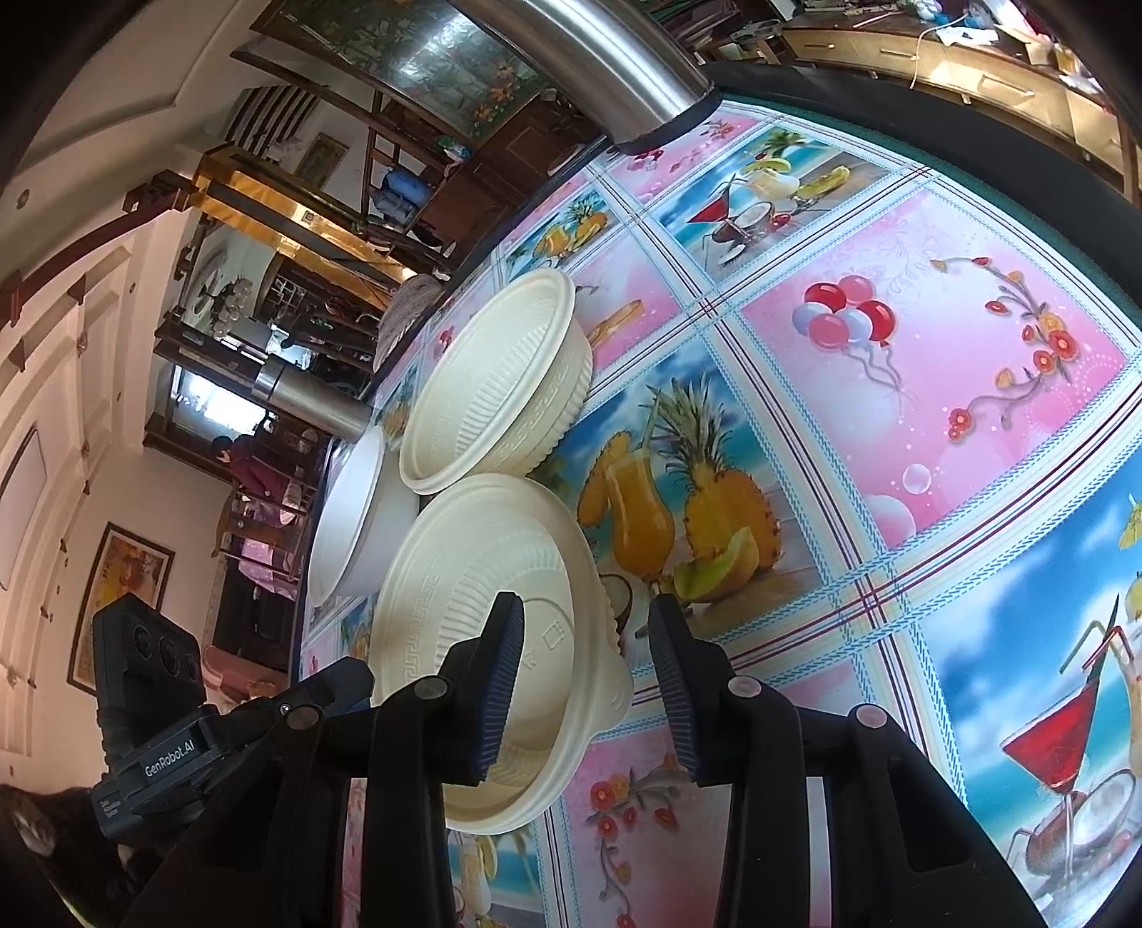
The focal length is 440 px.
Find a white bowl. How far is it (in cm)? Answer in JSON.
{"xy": [533, 385], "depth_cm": 17.5}
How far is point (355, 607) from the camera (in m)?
0.366
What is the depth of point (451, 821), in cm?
11.9
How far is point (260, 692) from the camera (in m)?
2.690
